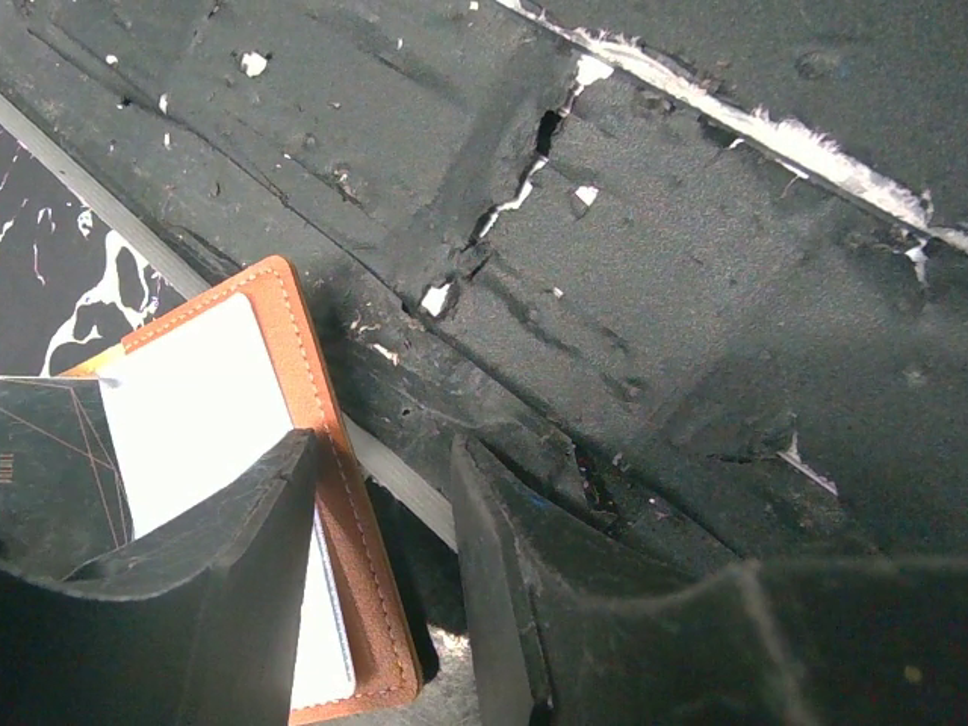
Does the distance from the fingertips to the brown leather cover near [383, 654], in a straight line, come to more than 26 millimetres? Yep
Is the dark card near [18, 480] to the right or left of the gripper in the image? Left
In the wrist camera image, which vertical direction is the brown leather cover near [383, 654] from the dark card near [18, 480]? Reply with down or up. Down
